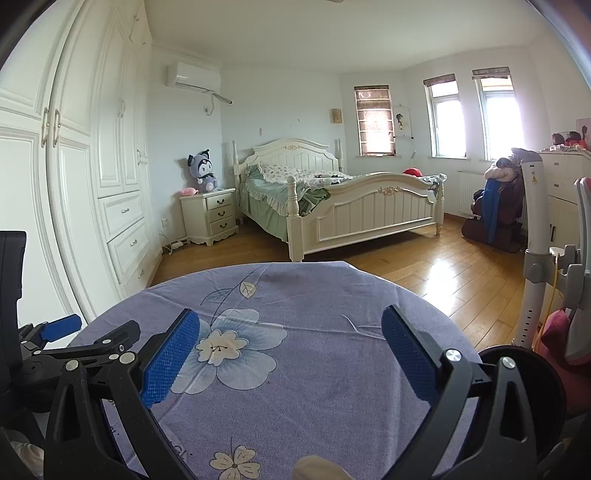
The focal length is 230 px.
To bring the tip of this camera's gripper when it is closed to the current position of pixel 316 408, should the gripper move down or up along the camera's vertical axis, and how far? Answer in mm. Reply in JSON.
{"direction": "down", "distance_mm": 110}

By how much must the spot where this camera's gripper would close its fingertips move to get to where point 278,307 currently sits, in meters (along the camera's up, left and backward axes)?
(-0.055, 0.019, -0.206)

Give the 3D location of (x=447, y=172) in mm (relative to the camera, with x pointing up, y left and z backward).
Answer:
(1142, -2444, -2772)

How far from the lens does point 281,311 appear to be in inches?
12.76

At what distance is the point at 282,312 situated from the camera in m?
0.32

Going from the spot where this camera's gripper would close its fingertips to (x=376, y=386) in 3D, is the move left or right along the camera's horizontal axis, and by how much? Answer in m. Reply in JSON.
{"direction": "right", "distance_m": 0.083}

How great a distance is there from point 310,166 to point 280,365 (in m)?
3.77

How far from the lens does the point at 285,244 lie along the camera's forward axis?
7.793ft

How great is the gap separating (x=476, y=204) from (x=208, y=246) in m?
3.17

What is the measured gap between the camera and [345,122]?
373.7 cm

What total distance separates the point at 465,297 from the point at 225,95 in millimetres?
3852

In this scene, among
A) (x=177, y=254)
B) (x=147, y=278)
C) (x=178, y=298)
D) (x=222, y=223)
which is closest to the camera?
(x=178, y=298)

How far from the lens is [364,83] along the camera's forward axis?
10.867 feet

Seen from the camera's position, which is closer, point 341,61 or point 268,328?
point 268,328

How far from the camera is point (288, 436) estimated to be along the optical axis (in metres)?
0.14

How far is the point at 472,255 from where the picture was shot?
1648 mm

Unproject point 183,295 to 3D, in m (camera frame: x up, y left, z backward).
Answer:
(-0.088, 0.191, -0.369)

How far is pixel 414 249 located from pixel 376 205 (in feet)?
2.02

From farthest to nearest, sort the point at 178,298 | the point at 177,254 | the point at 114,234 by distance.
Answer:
the point at 177,254 > the point at 114,234 > the point at 178,298

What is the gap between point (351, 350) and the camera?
0.766 feet

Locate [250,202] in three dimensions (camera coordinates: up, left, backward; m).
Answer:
(0.553, 0.498, -2.770)

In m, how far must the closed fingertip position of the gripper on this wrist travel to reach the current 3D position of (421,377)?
0.08

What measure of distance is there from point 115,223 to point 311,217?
130.2cm

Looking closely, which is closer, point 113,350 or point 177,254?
point 113,350

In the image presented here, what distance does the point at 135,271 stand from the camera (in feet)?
4.19

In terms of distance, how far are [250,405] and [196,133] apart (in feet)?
10.62

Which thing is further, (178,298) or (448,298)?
(448,298)
